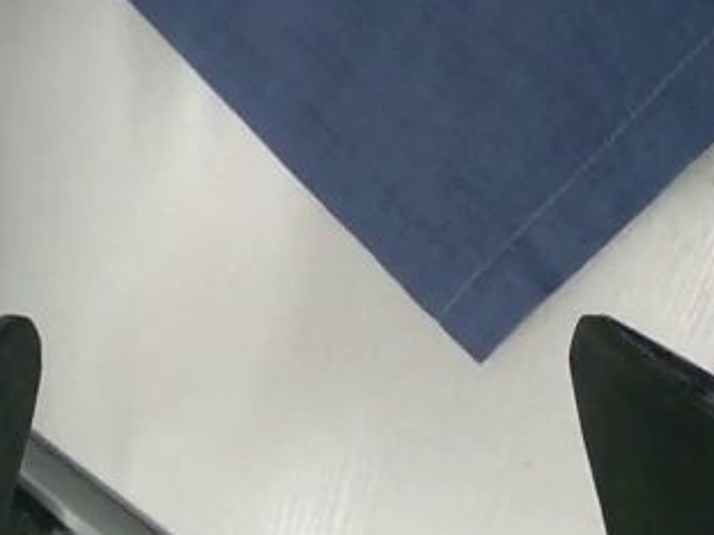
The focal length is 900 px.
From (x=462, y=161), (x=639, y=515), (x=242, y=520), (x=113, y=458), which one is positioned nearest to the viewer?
(x=639, y=515)

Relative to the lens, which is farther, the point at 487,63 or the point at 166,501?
the point at 166,501

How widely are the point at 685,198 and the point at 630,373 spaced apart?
0.433 ft

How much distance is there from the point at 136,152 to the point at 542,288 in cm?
17.3

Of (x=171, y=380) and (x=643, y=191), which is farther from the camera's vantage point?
(x=171, y=380)

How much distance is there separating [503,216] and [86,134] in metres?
0.188

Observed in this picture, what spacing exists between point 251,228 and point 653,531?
9.09 inches

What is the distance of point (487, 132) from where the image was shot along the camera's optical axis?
0.266 m

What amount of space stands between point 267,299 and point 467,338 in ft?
0.270

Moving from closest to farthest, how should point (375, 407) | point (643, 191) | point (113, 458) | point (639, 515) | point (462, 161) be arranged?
point (639, 515), point (643, 191), point (462, 161), point (375, 407), point (113, 458)

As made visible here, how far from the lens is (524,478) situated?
29.7 cm

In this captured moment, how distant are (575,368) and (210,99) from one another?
20.9 centimetres

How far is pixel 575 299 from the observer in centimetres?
26.8

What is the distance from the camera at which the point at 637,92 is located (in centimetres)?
23.9

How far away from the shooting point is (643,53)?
23.5 centimetres

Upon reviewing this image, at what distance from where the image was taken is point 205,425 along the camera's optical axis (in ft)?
1.227

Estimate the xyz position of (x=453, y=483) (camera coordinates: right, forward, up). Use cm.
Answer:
(3.3, 31.3, -7.3)

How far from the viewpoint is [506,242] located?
0.892 feet

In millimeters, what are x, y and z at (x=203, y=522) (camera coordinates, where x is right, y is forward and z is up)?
(-66, 391, -109)

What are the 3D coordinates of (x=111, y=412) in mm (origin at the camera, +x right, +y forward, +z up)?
(-110, 405, -65)

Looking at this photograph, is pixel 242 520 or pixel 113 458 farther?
pixel 113 458

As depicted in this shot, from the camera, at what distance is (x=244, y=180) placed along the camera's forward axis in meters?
0.326

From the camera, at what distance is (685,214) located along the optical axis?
24.4 cm
